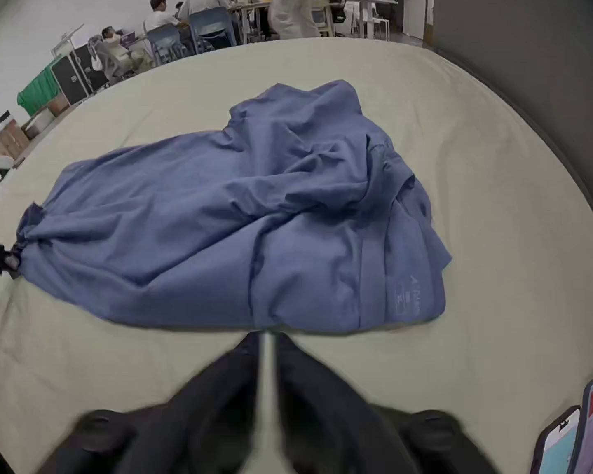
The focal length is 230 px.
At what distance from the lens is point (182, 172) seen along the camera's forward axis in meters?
0.277

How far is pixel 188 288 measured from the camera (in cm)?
16.9

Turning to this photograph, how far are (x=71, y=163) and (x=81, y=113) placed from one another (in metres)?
0.705

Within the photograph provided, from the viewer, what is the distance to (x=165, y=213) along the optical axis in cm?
22.0

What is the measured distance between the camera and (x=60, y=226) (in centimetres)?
23.3

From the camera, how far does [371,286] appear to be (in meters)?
0.173

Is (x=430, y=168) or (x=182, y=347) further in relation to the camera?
(x=430, y=168)

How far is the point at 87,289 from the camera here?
0.184 metres

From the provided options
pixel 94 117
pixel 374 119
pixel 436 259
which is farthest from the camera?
pixel 94 117

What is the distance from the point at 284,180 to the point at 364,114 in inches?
9.00

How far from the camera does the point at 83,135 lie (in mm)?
471

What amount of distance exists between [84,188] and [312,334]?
0.441m

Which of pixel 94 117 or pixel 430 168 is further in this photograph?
pixel 94 117

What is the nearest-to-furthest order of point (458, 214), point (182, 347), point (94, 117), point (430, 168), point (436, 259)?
point (182, 347), point (436, 259), point (458, 214), point (430, 168), point (94, 117)

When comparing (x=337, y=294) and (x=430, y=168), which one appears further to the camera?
(x=430, y=168)

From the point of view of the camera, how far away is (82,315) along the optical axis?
0.172m

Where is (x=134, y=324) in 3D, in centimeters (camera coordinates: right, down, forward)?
(-14.7, 8.3, 17.2)

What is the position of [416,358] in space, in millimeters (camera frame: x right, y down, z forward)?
(94, 92, 151)

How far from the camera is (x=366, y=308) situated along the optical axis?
0.167m

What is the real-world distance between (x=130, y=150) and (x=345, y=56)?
0.659 meters

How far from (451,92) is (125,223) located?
69.3 cm

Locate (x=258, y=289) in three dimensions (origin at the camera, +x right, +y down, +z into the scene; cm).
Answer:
(-2.8, 4.0, 17.4)

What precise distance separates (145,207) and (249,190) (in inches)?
5.11
